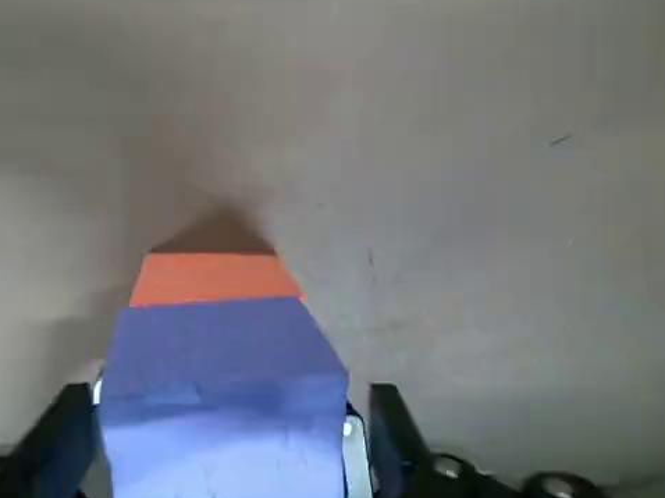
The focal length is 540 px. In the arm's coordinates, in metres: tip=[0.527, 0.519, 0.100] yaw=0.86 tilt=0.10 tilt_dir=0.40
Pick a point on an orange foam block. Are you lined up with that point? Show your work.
Orange foam block: pixel (171, 278)
Spot straight below the gripper: (235, 394)
Gap right in the picture: about -0.022 m
Gap up in the picture: about 0.021 m
Picture right, in the arm's axes = (cos(yaw), sin(yaw)) = (cos(0.86), sin(0.86)) = (0.652, 0.758)
Picture up, in the arm's axes = (-sin(yaw), cos(yaw)) = (-0.758, 0.652)
Move = gap right * picture right + gap up * picture up = -0.022 * (0.652, 0.758) + 0.021 * (-0.758, 0.652) = (-0.030, -0.003) m
Goal = tip + move = (0.527, 0.519) + (-0.030, -0.003) = (0.497, 0.516) m
Length of the move = sqrt((-0.030)^2 + (-0.003)^2) = 0.030 m
Lined up (within 0.02 m)? 0.030 >= 0.02, so no
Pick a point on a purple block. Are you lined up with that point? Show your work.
Purple block: pixel (224, 404)
Spot straight below the gripper: (235, 394)
Gap right in the picture: about -0.003 m
Gap up in the picture: about 0.019 m
Picture right, in the arm's axes = (cos(yaw), sin(yaw)) = (cos(0.86), sin(0.86)) = (0.652, 0.758)
Picture up, in the arm's axes = (-sin(yaw), cos(yaw)) = (-0.758, 0.652)
Move = gap right * picture right + gap up * picture up = -0.003 * (0.652, 0.758) + 0.019 * (-0.758, 0.652) = (-0.016, 0.010) m
Goal = tip + move = (0.527, 0.519) + (-0.016, 0.010) = (0.511, 0.529) m
Length of the move = sqrt((-0.016)^2 + 0.010^2) = 0.019 m
Lined up (within 0.02 m)? 0.019 < 0.02, so yes
